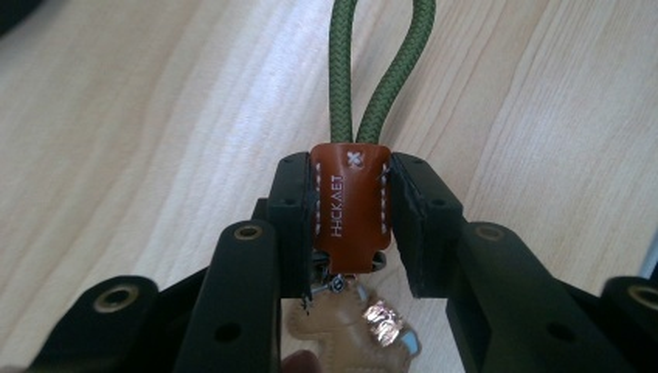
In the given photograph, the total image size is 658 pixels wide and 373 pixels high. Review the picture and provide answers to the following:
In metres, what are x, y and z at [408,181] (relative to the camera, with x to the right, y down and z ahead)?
(0.021, -0.002, 0.088)

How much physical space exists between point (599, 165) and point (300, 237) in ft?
0.496

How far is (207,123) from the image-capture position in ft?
0.471

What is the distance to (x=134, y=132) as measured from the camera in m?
0.142

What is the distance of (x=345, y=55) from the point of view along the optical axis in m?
0.097

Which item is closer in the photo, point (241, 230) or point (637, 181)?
point (241, 230)

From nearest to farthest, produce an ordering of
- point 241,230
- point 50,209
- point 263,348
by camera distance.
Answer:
point 263,348 → point 241,230 → point 50,209

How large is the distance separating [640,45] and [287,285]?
0.637ft

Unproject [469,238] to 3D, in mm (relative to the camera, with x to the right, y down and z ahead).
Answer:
(31, 11, 74)

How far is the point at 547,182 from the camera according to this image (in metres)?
0.151

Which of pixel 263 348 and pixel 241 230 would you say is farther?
pixel 241 230

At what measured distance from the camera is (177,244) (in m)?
0.140

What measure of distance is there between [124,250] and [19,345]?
5.5 centimetres

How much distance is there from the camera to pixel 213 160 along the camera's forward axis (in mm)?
143

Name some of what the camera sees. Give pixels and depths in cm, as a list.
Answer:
- tan charm [342, 330]: 13.8 cm

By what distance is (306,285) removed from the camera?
0.083 m

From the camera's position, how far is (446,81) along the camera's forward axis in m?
0.151

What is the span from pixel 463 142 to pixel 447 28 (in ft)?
0.171
